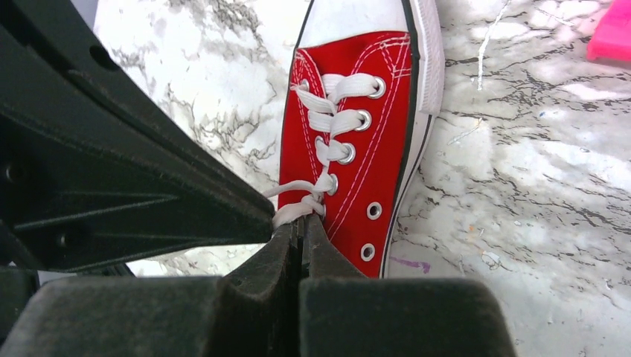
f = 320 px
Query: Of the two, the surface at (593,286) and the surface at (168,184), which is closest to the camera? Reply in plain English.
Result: Closer: the surface at (168,184)
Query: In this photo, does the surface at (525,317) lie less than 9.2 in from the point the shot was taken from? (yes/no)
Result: Yes
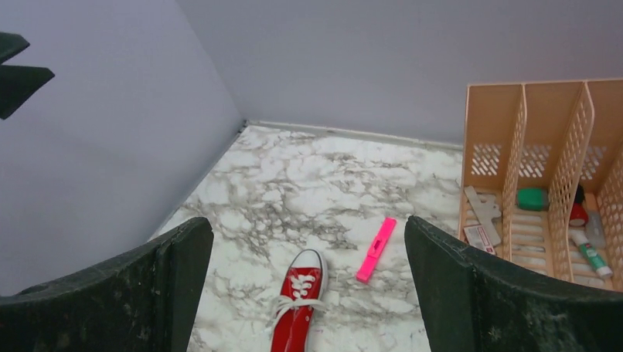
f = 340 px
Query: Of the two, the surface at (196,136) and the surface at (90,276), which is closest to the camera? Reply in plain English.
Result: Closer: the surface at (90,276)
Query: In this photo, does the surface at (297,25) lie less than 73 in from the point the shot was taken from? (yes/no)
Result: Yes
